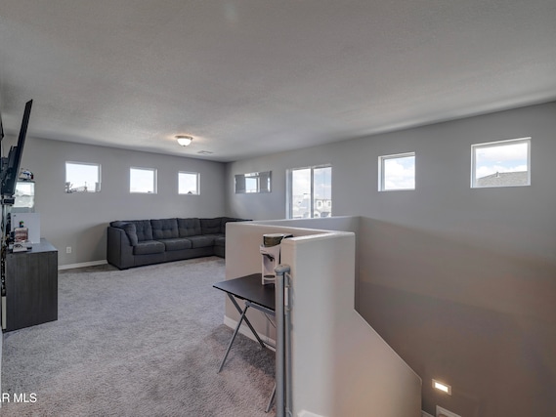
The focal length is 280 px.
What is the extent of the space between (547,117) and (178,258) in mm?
6635

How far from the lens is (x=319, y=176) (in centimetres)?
595

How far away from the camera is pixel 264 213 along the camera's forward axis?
7134 mm

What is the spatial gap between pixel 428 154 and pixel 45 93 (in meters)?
5.00

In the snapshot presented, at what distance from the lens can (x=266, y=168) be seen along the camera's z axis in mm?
7059

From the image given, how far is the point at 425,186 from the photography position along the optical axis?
421 centimetres

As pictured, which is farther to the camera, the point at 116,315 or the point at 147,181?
the point at 147,181

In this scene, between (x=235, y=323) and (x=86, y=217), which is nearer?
(x=235, y=323)

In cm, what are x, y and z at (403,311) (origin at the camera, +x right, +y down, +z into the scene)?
(200, 164, 440)

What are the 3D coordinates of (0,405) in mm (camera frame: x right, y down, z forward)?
(-1815, 1291, 1836)

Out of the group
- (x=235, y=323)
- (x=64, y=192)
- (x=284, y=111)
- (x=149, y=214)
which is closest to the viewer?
(x=235, y=323)

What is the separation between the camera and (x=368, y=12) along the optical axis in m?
1.71

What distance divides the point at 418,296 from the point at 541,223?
1812 mm

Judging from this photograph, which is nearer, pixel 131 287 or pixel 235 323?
pixel 235 323

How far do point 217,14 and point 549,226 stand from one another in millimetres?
4104

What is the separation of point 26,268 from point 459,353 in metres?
5.47

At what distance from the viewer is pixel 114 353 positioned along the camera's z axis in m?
2.49

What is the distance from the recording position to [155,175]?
6.89m

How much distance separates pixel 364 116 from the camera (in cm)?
384

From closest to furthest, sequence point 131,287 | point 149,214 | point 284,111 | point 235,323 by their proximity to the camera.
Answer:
point 235,323
point 284,111
point 131,287
point 149,214

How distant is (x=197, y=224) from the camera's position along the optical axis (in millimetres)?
7419

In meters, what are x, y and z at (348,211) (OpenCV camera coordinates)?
(1.33, 0.05, 5.23)

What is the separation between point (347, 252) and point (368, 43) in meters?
1.56
